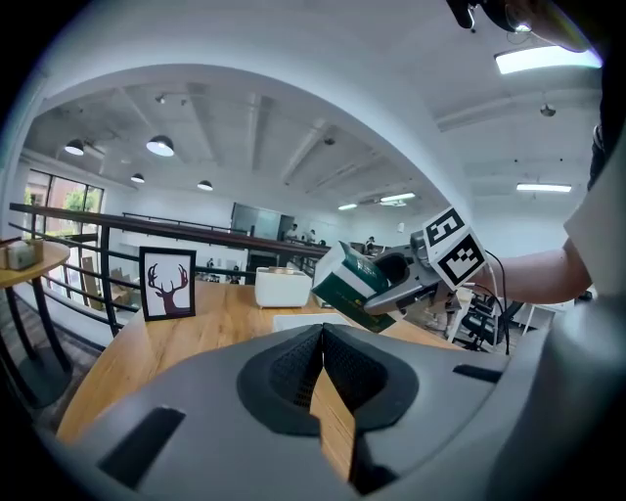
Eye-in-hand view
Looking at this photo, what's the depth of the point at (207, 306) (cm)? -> 42.8
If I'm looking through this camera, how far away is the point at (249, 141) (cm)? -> 355.4
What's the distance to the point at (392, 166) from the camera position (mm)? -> 3481
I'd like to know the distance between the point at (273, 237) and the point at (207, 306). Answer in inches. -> 244.6
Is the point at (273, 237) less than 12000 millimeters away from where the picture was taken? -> yes
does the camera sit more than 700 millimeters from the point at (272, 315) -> no
